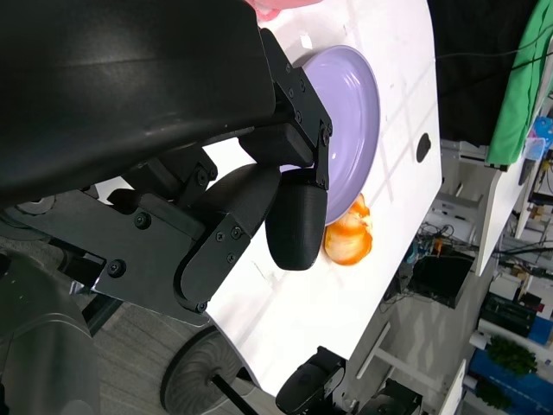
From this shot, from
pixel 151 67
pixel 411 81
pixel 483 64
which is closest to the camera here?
pixel 151 67

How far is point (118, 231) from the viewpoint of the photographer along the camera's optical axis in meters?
0.08

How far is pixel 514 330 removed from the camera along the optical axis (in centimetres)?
481.9

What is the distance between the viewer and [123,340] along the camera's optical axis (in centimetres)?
107.3

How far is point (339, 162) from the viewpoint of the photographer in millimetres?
444

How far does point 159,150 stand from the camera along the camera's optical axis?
67mm

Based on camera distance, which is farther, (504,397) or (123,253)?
(504,397)

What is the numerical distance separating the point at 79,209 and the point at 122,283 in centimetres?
2.0

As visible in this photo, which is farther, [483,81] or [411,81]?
[483,81]

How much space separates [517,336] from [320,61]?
5891mm

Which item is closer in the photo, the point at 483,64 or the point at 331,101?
the point at 331,101

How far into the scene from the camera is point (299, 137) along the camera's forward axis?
0.13m

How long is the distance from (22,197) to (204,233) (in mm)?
48

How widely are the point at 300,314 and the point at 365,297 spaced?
22.2 centimetres

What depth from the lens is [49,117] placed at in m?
0.05

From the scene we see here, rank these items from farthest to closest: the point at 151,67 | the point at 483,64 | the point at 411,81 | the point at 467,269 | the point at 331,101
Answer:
the point at 467,269, the point at 483,64, the point at 411,81, the point at 331,101, the point at 151,67

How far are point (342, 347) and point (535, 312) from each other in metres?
5.44

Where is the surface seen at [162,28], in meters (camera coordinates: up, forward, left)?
(0.033, 0.064, 0.022)

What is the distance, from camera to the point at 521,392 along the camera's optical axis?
462.2 centimetres

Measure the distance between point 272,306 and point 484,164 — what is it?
2.843 feet

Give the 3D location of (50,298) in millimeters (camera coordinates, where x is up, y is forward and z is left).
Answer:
(-117, 434, 295)

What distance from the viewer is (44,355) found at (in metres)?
0.35

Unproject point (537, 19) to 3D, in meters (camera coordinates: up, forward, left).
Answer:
(0.385, 0.695, -0.525)
